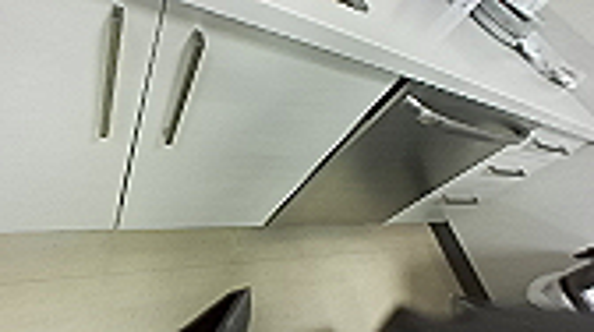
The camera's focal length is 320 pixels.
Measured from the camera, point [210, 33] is 484 mm away.
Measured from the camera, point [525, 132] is 984 mm away.
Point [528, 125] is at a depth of 964 mm.
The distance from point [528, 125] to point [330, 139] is 634 mm.
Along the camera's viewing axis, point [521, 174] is 1339 mm out.
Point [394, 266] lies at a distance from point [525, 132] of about 846 mm.
